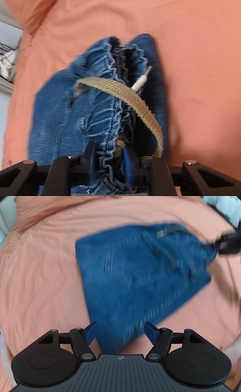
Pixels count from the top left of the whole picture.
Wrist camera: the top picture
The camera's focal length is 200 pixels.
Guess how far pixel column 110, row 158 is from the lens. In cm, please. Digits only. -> 12.6
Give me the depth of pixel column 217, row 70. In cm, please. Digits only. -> 16.5
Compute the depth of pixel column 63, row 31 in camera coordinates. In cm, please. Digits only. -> 52.3
